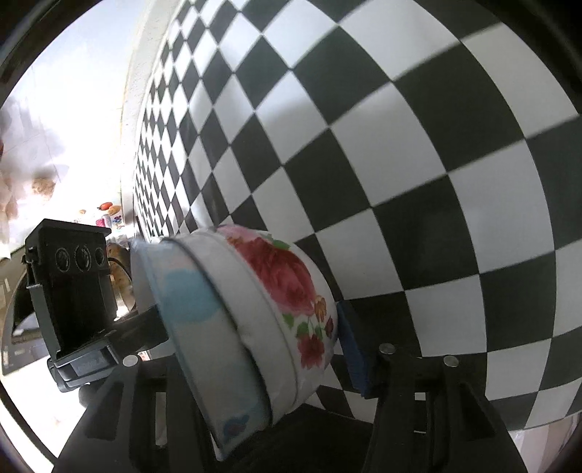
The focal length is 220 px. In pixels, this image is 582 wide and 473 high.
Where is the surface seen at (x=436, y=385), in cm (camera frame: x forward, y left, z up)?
(5.3, -5.0, -4.8)

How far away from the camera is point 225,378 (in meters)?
0.06

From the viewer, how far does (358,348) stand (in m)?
0.08

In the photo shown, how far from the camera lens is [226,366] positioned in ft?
0.18

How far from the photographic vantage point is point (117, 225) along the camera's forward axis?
68.8 cm

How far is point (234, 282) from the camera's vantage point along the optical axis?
69 mm

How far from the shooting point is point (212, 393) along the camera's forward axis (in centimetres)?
5.0

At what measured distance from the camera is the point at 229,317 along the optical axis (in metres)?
0.06

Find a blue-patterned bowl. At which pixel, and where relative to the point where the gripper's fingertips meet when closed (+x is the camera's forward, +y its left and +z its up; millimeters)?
[189,302], offset (-70, 30, 20)

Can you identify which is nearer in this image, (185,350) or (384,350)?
(185,350)

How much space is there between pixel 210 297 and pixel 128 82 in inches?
16.31

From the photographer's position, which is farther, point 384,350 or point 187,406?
point 384,350

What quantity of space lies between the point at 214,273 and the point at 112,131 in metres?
0.49

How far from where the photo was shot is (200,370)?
0.05m

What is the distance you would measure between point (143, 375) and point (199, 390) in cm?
1.9

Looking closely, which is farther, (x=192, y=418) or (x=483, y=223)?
(x=483, y=223)

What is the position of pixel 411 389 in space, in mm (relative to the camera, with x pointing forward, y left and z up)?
(49, -36, -43)

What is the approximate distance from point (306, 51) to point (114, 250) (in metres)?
0.86
